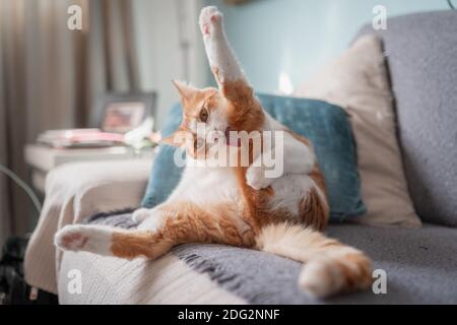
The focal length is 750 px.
Prompt: which one is more distant the ginger and white cat or the sofa armrest near (79, 205)
Response: The sofa armrest

Prompt: which one is more distant the teal patterned pillow near (302, 123) or the stack of books
Response: The stack of books

Prompt: which one is more distant the spot at (41, 101) or the spot at (160, 184)
Response: The spot at (41, 101)

Prompt: For this image, determine the depth of the spot at (389, 111).
Response: 1.82m

